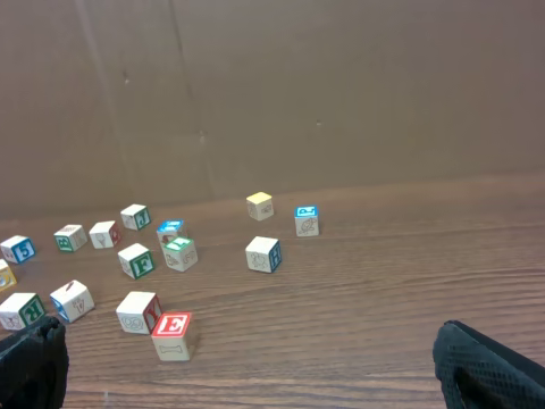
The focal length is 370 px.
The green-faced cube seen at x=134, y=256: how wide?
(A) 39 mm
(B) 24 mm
(A)
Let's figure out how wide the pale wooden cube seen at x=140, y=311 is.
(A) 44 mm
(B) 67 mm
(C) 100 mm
(A)
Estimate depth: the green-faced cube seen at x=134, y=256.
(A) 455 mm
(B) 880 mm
(A)
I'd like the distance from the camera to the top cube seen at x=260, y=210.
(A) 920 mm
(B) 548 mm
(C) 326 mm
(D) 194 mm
(B)
